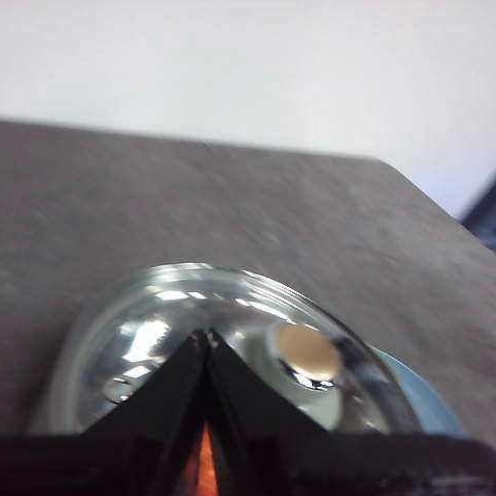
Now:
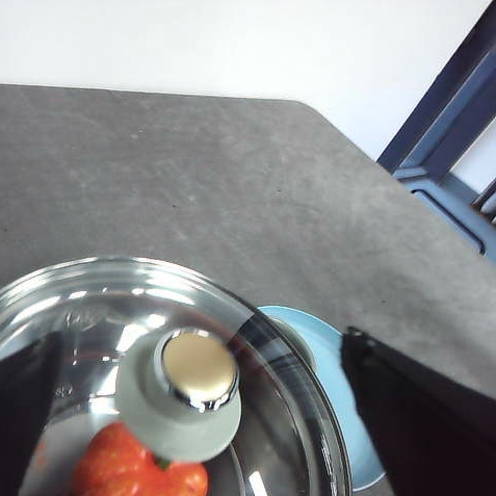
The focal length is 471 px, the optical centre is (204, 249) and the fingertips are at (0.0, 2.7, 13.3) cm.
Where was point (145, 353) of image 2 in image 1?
[255, 339]
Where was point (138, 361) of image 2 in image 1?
[250, 346]
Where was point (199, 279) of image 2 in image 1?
[295, 297]
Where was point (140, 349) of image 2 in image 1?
[250, 338]
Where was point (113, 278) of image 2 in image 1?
[222, 286]
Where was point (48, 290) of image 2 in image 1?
[170, 285]
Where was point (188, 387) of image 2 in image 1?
[297, 367]
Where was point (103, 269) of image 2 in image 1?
[213, 277]
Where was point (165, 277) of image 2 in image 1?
[265, 292]
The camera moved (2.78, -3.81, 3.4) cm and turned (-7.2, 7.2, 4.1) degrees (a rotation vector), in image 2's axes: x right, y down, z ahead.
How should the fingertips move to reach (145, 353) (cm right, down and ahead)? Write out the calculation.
Same point in image 1: (255, 339)
Lens distortion: small
With the camera's turn undone = (255, 339) rotated by (7.2, -7.2, -4.1) degrees = (199, 277)
Parallax in y = 277 - 353 = -76 px
Pixels from centre = 277 - 249 = 28 px
Depth = (focal length * move down - pixels from centre * move ahead) / parallax = (471 * (-3.81) - 28 * 3.4) / (-76) = (-1794.51 - 95.2) / (-76) = -1889.71 / (-76) = 24.9 cm
Right of the camera = (x - centre x) * depth / focal length = (145 - 204) * 24.9 / 471 = -3.1 cm
Down from the camera = (y - centre y) * depth / focal length = (353 - 249) * 24.9 / 471 = 5.5 cm
Offset = (right, down, depth) - fingertips = (-3.1, 5.5, 24.9) - (0.0, 2.7, 13.3) = (-3.1, 2.8, 11.6) cm
Between the fingers? no
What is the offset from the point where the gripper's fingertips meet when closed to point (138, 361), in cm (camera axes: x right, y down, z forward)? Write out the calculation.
Same point in image 1: (250, 346)
Lens distortion: small
With the camera's turn undone = (250, 346) rotated by (7.2, -7.2, -4.1) degrees = (195, 284)
Parallax in y = 284 - 361 = -77 px
Pixels from centre = 284 - 249 = 35 px
Depth = (focal length * move down - pixels from centre * move ahead) / parallax = (471 * (-3.81) - 35 * 3.4) / (-77) = (-1794.51 - 119) / (-77) = -1913.51 / (-77) = 24.9 cm
Right of the camera = (x - centre x) * depth / focal length = (138 - 204) * 24.9 / 471 = -3.5 cm
Down from the camera = (y - centre y) * depth / focal length = (361 - 249) * 24.9 / 471 = 5.9 cm
Offset = (right, down, depth) - fingertips = (-3.5, 5.9, 24.9) - (0.0, 2.7, 13.3) = (-3.5, 3.2, 11.6) cm
Between the fingers? no
